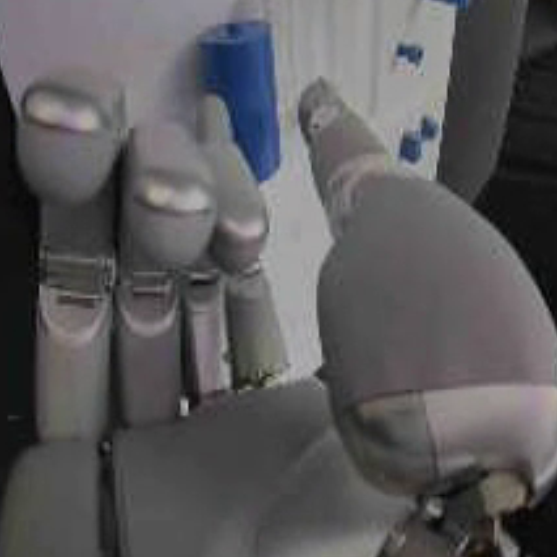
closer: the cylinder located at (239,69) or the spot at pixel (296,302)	The cylinder located at (239,69).
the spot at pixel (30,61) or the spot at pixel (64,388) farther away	The spot at pixel (30,61).
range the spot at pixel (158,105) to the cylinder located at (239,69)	1.7 inches.
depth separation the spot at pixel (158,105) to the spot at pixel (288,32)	0.9 inches.
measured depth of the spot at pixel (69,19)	3.9 inches.
